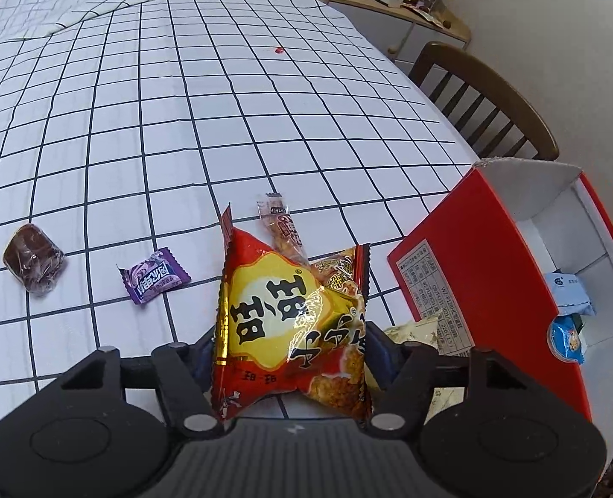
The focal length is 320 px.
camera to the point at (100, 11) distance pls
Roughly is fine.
13 inches

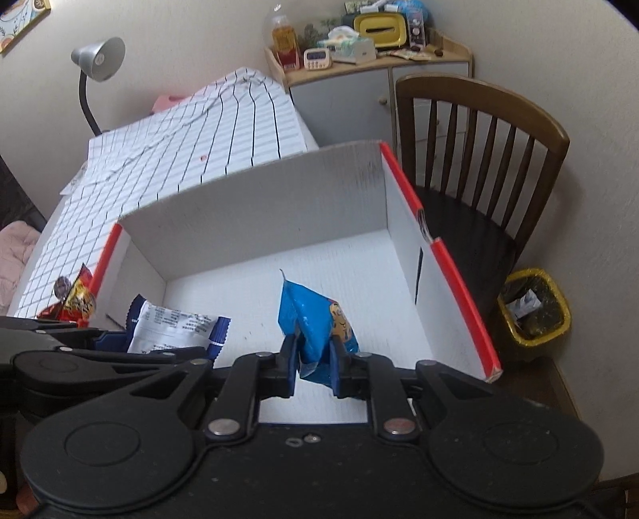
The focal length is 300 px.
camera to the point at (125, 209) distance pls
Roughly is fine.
19 inches

